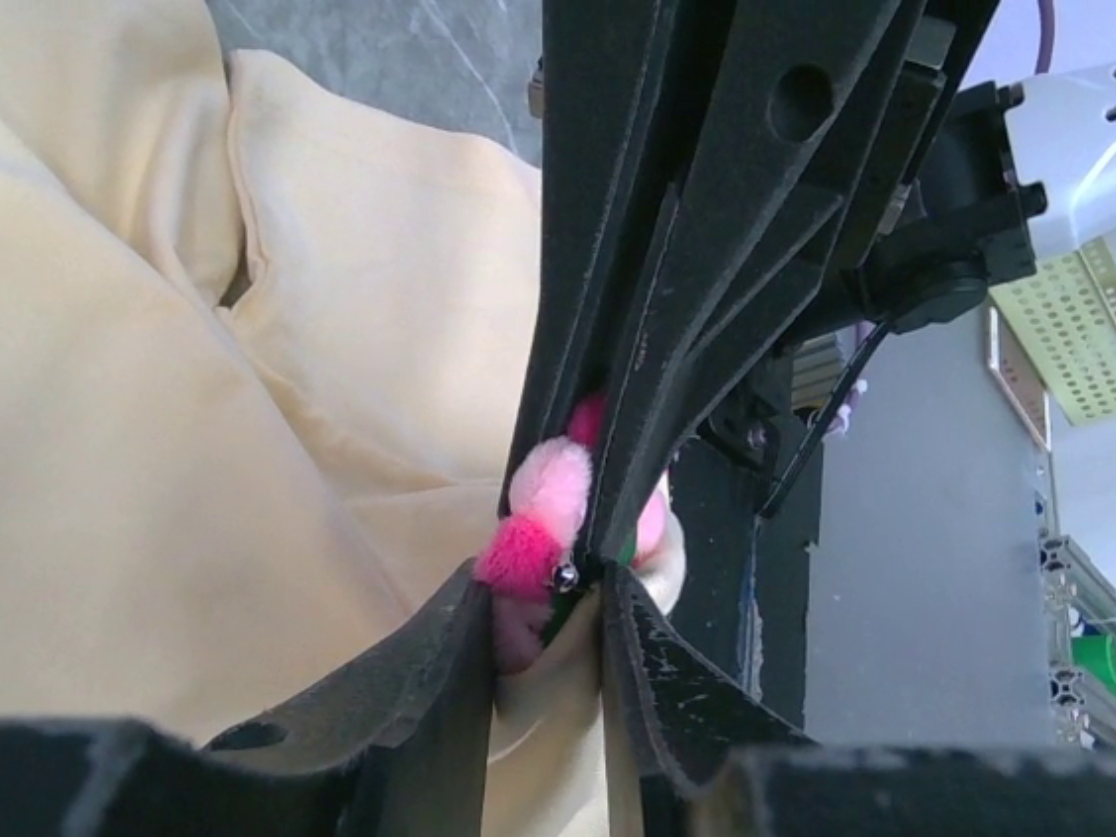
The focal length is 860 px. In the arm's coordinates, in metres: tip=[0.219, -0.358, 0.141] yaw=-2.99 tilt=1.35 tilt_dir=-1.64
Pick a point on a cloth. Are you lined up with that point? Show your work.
Cloth: at (143, 285)
Where the gripper would land, going straight down: (257, 655)
Offset right in the picture ~ -0.052 m
Offset up in the picture ~ 0.082 m
Picture right, in the arm's axes = (cos(yaw), sin(yaw)) = (cos(-2.99), sin(-2.99)) = (-0.989, -0.151)
Picture up, in the arm's axes = (-sin(yaw), cos(yaw)) = (0.151, -0.989)
Move = offset right * picture right + offset up * picture up = -0.052 * (-0.989, -0.151) + 0.082 * (0.151, -0.989) = (0.064, -0.073) m
Goal = tip + move = (0.219, -0.358) + (0.064, -0.073) = (0.283, -0.431) m
Distance to move = sqrt(0.064**2 + (-0.073)**2) = 0.097 m
Lined up (within 0.02 m)? 0.097 >= 0.02, so no
